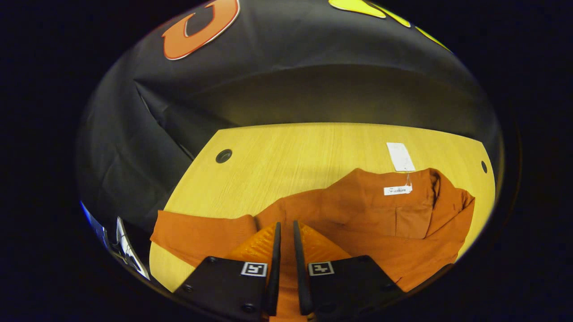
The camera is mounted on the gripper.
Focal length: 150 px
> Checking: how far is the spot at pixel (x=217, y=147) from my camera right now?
About 41.3 centimetres.
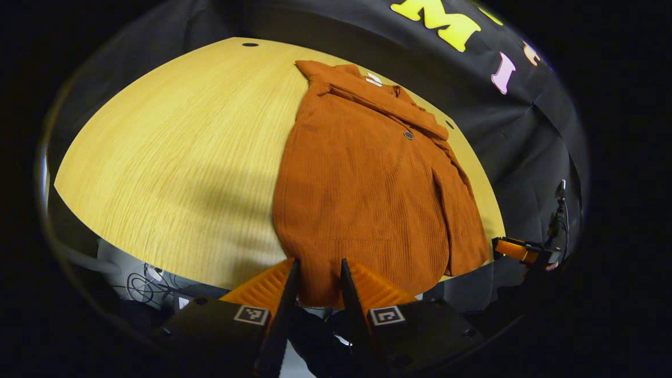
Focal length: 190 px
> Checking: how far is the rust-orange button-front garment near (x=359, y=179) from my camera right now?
About 21.2 centimetres.
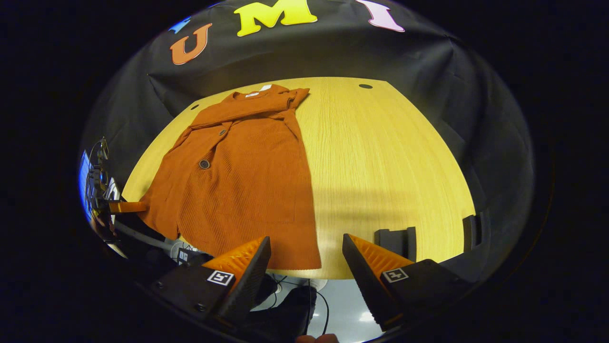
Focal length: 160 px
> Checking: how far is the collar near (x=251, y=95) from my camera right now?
About 48.3 centimetres.
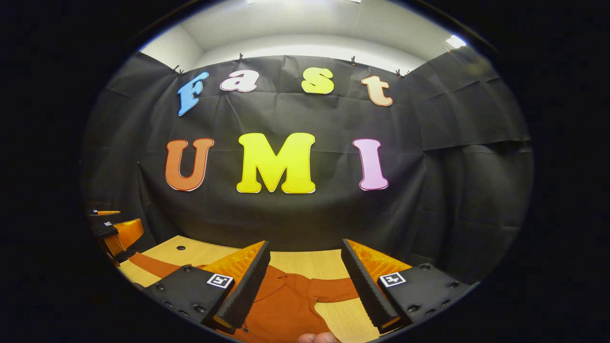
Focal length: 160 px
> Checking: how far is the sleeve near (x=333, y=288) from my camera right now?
About 37.2 centimetres.
